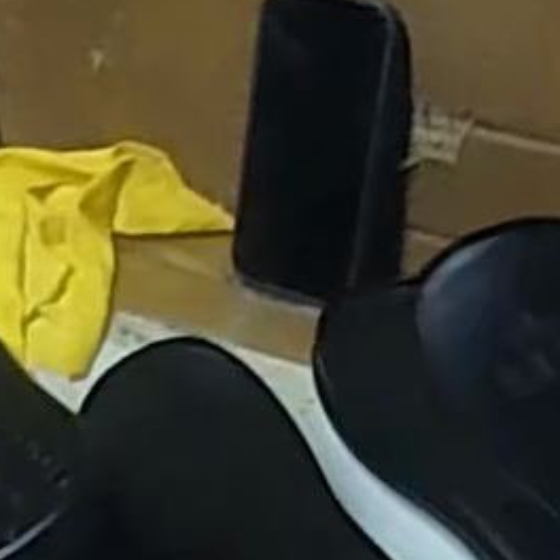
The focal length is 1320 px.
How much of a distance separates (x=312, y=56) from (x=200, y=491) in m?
0.266

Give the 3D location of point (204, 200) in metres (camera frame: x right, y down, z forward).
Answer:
(-0.046, -0.048, 0.810)

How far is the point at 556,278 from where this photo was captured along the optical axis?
1.856ft

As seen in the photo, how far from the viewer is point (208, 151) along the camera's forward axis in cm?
81.2

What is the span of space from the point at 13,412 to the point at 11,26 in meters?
0.412

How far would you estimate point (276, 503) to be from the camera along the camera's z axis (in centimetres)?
56.0

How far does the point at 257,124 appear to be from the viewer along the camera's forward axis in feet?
2.449

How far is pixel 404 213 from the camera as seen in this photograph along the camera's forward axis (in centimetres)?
76.7

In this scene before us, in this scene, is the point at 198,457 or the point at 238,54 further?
the point at 238,54

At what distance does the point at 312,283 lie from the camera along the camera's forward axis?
2.452ft

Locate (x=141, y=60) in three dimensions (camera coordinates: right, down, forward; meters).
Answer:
(-0.083, -0.131, 0.806)

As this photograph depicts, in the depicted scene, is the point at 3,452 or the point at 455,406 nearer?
the point at 3,452

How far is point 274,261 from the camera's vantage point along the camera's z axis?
0.755 m

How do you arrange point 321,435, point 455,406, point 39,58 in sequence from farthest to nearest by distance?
point 39,58 > point 321,435 > point 455,406

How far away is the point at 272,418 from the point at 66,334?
18.3 cm

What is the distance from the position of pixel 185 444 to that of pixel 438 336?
12.3 centimetres

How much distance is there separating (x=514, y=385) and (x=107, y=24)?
1.232 feet

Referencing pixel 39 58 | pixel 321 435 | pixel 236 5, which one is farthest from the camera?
pixel 39 58

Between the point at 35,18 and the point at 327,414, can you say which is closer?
the point at 327,414

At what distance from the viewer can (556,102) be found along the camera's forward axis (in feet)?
2.229

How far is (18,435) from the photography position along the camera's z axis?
47.8 cm

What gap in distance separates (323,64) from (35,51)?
0.215 meters

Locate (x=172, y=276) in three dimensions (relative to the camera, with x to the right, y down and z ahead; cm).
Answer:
(-6.3, -0.2, 78.0)
